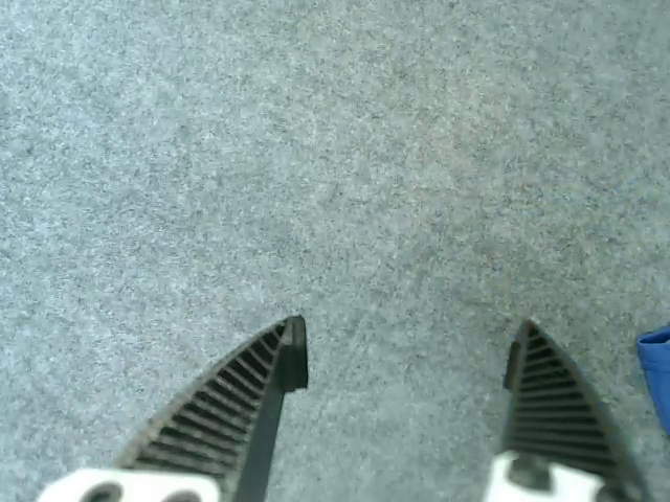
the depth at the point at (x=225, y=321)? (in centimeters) Looks like 29.9 cm.
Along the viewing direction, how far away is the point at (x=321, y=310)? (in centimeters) Maybe 30.2 cm.
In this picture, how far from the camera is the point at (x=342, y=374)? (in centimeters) Estimated at 29.5 cm.
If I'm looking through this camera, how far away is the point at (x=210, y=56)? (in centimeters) Roughly 33.0 cm.
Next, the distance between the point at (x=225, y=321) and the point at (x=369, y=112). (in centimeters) Roughly 17.0 cm in a straight line.
